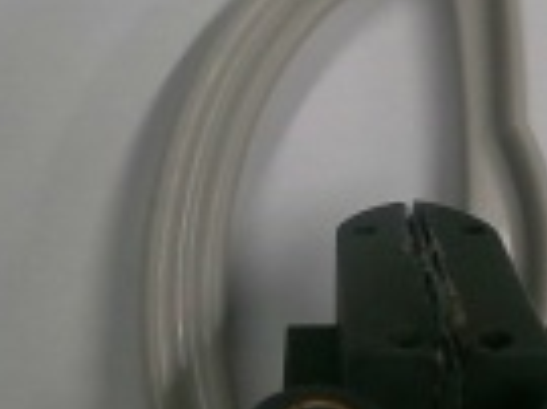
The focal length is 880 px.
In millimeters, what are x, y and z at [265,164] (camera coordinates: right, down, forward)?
(-1, -5, 105)

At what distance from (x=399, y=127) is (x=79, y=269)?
0.046 m

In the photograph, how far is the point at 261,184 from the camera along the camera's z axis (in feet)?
0.336

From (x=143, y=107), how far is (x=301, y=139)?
0.024 meters

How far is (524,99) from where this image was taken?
0.395 feet

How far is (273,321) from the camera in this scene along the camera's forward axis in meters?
0.095

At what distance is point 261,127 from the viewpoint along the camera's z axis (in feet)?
0.363

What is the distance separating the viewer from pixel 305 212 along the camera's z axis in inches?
4.00

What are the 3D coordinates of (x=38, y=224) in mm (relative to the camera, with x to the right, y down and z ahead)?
(-29, 3, 113)

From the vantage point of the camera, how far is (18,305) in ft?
0.360

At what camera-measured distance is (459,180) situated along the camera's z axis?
109 mm

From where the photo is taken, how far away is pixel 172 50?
0.126 meters

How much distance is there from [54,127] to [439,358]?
6.6 centimetres

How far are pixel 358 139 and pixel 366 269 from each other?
0.110ft

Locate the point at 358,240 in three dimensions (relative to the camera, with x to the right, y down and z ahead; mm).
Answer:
(9, 4, 92)

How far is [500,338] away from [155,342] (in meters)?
0.048

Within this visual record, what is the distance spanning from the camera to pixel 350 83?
0.411 feet
